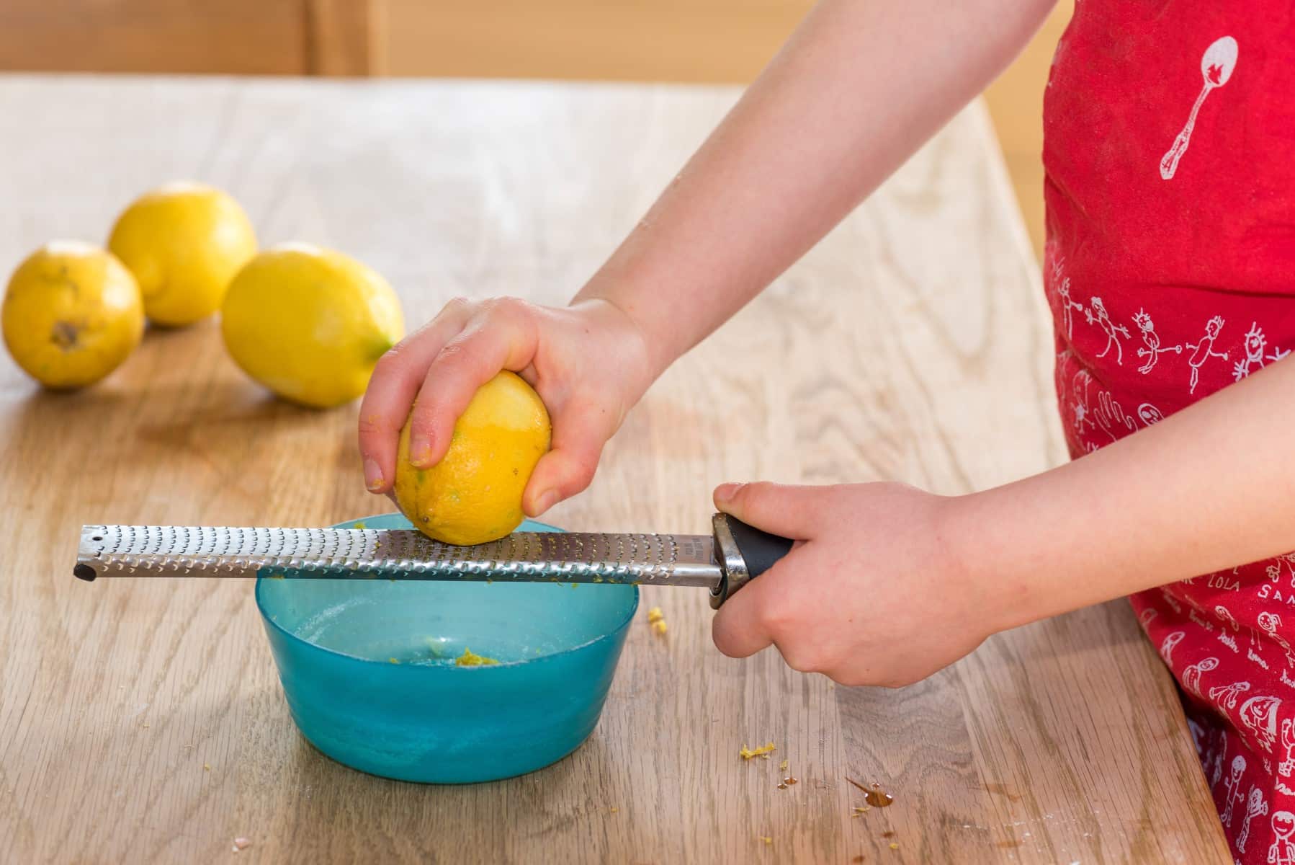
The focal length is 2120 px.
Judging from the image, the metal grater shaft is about 218 mm long.
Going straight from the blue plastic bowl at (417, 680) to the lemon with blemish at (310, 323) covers 273 mm.
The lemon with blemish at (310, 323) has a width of 68 mm.
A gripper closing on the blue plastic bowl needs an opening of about 114 mm.
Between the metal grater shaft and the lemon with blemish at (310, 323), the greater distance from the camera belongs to the lemon with blemish.
